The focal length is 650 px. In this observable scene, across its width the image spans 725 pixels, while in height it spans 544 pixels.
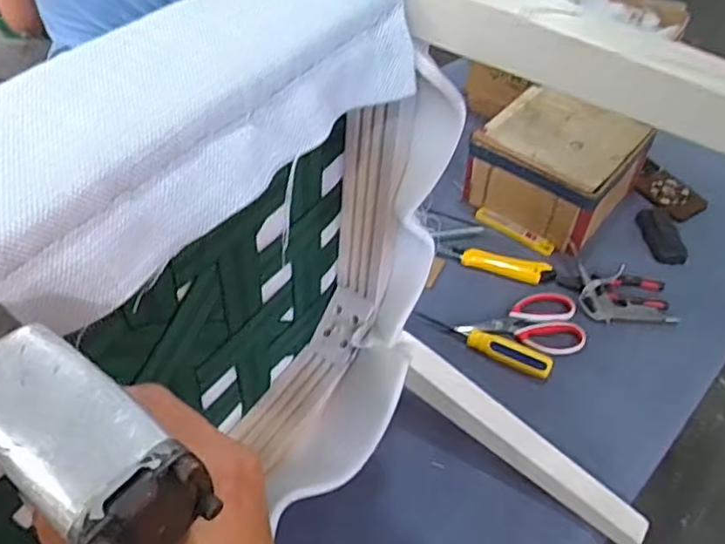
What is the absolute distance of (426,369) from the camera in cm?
75.9

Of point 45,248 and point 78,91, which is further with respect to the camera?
point 78,91

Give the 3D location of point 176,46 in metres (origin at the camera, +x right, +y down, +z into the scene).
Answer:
(-0.101, -0.123, 0.361)

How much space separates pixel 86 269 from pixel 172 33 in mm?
146

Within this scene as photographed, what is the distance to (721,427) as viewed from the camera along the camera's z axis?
1695mm

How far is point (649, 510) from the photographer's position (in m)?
1.53

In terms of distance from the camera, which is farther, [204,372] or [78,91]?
[204,372]

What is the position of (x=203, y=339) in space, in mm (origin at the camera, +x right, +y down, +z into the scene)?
(-135, 57, 560)

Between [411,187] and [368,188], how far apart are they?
0.149 ft

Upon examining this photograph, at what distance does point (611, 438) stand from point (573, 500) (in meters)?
0.13

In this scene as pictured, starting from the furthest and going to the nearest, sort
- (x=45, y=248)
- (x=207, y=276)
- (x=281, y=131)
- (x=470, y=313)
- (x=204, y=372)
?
(x=470, y=313) > (x=204, y=372) > (x=207, y=276) > (x=281, y=131) > (x=45, y=248)

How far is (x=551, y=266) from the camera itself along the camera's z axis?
973mm

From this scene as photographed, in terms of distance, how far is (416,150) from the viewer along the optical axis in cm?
57.9

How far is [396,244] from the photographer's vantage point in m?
0.68

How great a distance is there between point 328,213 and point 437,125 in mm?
148

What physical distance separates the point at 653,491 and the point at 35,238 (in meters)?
1.63

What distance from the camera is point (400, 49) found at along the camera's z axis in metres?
0.45

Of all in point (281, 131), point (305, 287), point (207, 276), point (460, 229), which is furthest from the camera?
point (460, 229)

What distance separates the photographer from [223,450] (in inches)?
10.62

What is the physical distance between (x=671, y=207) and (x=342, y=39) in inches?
34.31

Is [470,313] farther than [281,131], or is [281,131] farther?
[470,313]

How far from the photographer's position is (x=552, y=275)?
3.184 ft

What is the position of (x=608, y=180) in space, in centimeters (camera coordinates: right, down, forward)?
(36.3, -13.4, 94.8)
